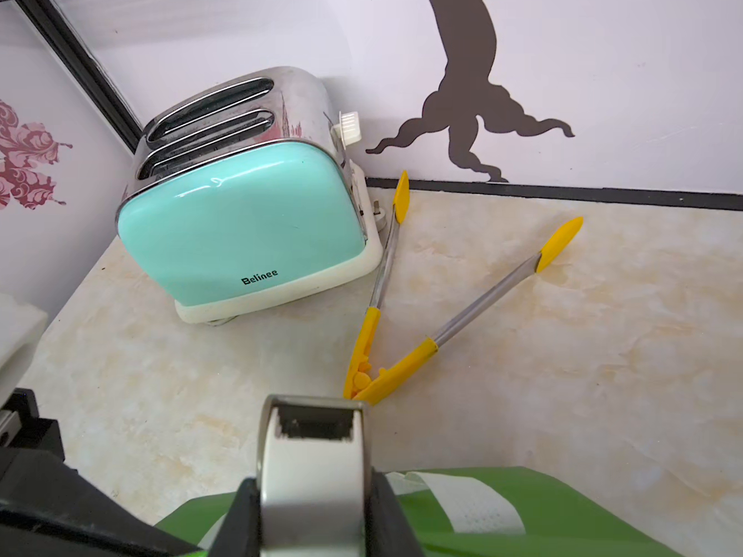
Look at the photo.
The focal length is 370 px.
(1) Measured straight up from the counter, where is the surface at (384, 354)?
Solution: 0.0 centimetres
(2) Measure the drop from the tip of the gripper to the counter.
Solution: 27.7 centimetres
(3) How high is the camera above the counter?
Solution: 38.0 centimetres
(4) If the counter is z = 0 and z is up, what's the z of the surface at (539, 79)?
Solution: 11.4 centimetres
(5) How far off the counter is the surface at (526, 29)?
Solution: 16.3 centimetres
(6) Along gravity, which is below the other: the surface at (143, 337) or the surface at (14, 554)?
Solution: the surface at (143, 337)
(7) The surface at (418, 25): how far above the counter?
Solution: 18.1 centimetres
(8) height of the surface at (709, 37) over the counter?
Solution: 13.8 centimetres
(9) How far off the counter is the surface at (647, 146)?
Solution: 3.3 centimetres
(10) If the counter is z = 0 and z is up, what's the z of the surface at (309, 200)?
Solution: 14.4 centimetres
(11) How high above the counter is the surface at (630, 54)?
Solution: 13.0 centimetres
